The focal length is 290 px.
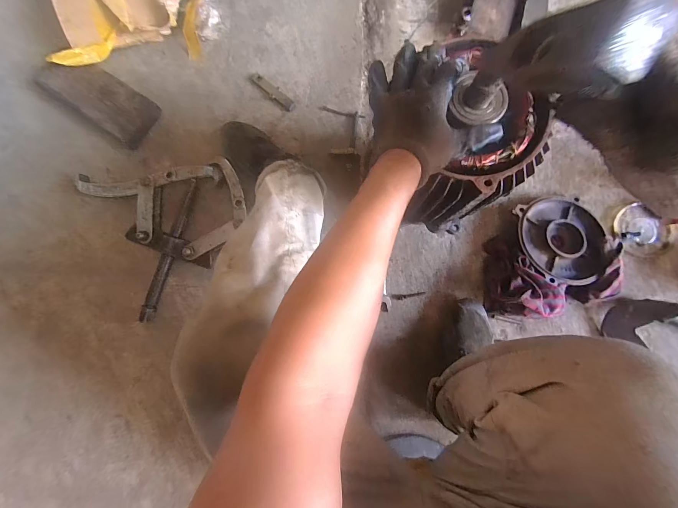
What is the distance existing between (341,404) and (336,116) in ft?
2.109

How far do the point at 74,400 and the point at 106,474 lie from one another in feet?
0.571

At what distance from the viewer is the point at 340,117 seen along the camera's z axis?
686mm

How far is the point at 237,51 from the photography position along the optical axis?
2.357ft

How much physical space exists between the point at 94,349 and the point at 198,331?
539 mm

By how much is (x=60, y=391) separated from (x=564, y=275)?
1099 millimetres

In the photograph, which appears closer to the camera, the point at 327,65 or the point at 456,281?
the point at 456,281

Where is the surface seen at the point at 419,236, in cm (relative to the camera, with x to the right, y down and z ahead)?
(17.7, -3.9, 64.5)

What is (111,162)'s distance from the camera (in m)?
0.689

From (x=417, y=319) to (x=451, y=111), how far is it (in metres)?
0.422

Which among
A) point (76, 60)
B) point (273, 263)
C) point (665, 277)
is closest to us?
point (273, 263)

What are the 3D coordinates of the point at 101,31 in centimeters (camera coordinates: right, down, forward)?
(-55.2, -51.7, 68.0)

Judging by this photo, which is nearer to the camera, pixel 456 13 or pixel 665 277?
pixel 665 277

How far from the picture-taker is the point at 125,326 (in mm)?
652

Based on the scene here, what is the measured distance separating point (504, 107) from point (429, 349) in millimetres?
469

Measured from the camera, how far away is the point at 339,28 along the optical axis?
72.1cm

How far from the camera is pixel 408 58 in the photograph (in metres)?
0.348

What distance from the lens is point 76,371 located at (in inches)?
25.64

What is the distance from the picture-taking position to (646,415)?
171mm

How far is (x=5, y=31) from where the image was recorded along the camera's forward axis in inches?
29.91

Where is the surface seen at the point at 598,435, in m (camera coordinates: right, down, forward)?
(0.157, 0.110, 0.177)

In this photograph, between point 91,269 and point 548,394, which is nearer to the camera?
point 548,394

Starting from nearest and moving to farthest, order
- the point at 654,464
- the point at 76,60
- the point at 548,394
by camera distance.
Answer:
the point at 654,464 → the point at 548,394 → the point at 76,60
